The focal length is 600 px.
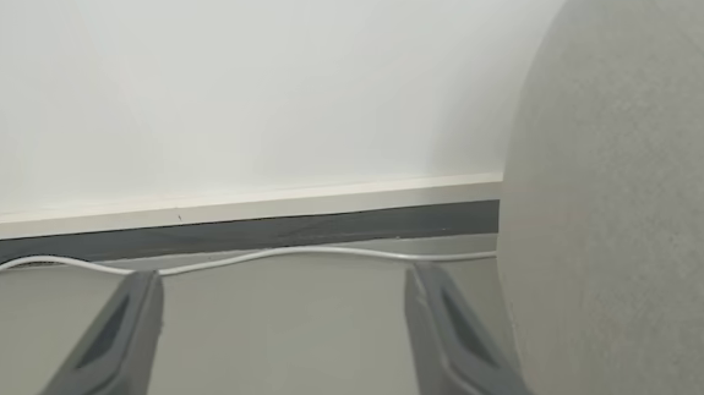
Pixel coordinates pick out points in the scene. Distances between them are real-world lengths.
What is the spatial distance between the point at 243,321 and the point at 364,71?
0.857ft

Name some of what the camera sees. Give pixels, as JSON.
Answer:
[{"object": "thin white cable", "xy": [43, 259]}]

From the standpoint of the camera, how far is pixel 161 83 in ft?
1.753

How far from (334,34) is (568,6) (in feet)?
0.685

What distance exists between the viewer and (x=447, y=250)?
63.2 centimetres

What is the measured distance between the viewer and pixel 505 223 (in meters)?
0.421

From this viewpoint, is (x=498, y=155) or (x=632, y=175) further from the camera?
(x=498, y=155)

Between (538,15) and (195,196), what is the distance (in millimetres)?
359

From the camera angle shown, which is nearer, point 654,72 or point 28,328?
point 654,72

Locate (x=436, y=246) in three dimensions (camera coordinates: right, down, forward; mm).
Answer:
(84, 51, 636)

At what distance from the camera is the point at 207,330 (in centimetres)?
57.2

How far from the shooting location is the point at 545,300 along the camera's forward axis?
32.6 cm

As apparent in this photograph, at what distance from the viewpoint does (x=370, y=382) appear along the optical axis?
1.693ft

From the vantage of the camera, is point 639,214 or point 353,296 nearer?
point 639,214

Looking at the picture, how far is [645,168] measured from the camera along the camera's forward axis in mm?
232

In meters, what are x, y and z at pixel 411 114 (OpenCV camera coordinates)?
(0.052, -0.075, 0.564)

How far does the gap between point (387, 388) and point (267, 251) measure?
0.208m

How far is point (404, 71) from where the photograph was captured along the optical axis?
53.7 centimetres
